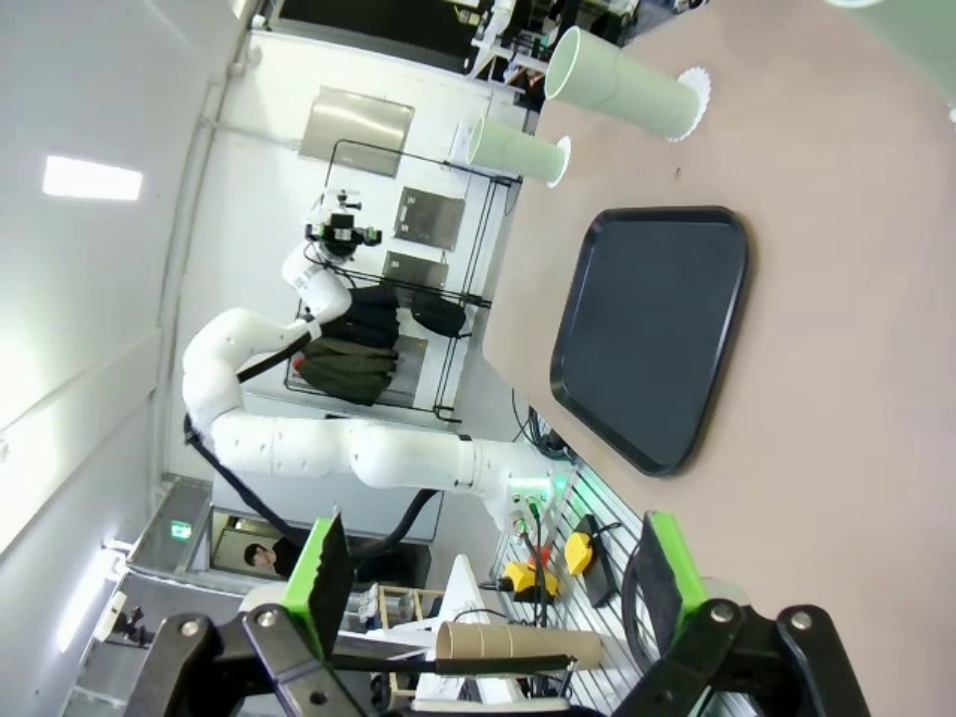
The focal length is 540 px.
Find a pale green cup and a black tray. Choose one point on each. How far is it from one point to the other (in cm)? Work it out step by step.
Pale green cup: pixel (592, 75), depth ≈ 47.9 cm
Black tray: pixel (659, 275), depth ≈ 55.8 cm
Difference across the image ≈ 20.9 cm
Depth difference = 55.8 - 47.9 = 7.9 cm
Straight-line distance = √(difference across the image² + depth difference²) = √(20.9² + 7.9²) = 22.3 cm
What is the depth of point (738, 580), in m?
0.368
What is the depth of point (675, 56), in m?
0.575
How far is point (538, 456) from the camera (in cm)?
102.8
